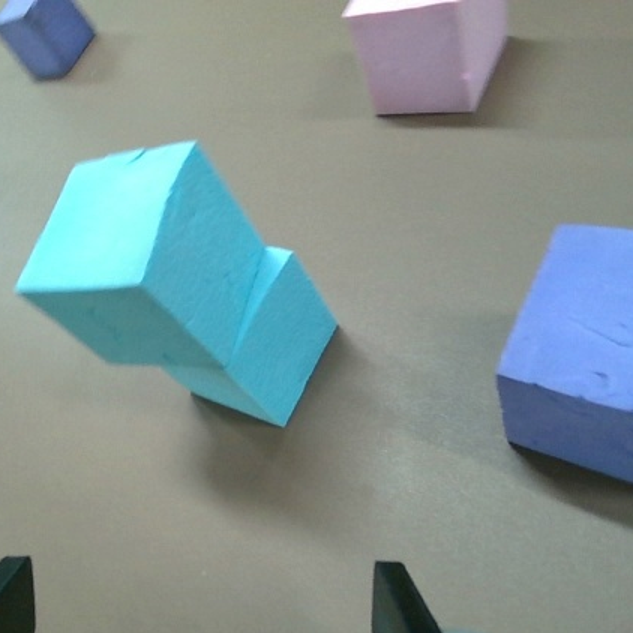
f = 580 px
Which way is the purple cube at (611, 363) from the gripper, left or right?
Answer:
right
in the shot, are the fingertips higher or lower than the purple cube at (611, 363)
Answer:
lower
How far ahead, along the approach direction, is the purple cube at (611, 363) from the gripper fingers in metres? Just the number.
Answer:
0.005
